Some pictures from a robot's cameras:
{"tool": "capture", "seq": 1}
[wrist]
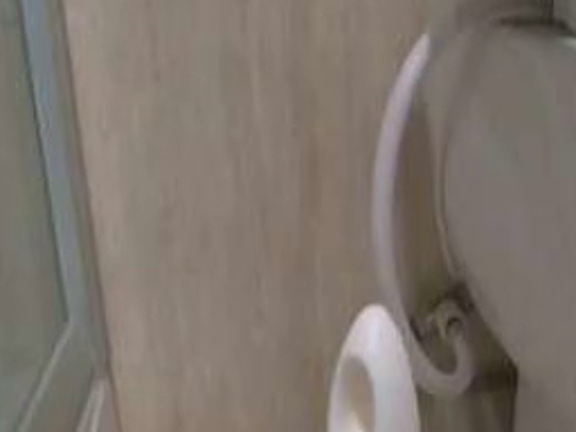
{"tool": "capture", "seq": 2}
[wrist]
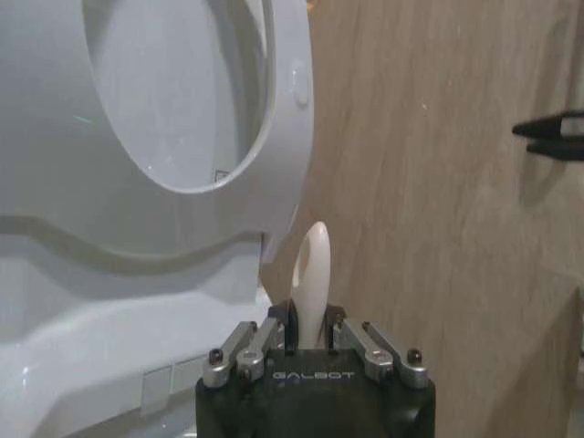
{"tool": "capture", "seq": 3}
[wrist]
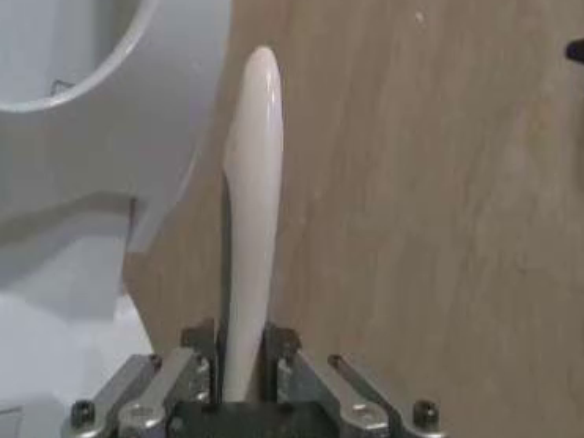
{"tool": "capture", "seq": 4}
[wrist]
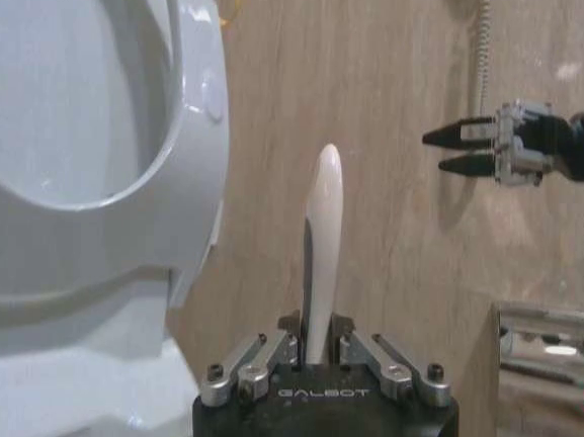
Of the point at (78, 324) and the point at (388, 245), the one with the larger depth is the point at (388, 245).
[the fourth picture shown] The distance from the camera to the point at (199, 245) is 42.3 cm.
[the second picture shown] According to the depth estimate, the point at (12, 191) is 22.1 cm from the camera.
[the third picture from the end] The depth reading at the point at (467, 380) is 57.2 cm.
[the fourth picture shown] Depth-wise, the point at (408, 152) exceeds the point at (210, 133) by 23.8 cm.
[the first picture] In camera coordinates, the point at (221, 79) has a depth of 70.2 cm.
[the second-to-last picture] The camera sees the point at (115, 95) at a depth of 33.8 cm.
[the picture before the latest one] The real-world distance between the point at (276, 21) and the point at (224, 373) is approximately 63.0 cm.
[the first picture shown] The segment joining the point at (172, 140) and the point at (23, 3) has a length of 15.3 cm.
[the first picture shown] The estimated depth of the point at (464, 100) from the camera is 51.8 cm.
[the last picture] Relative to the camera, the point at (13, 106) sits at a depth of 32.2 cm.
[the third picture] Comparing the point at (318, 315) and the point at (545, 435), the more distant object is the point at (318, 315).
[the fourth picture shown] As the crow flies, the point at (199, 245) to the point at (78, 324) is 14.2 cm.
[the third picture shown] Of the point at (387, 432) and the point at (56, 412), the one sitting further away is the point at (56, 412).
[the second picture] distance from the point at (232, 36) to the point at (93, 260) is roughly 29.8 cm
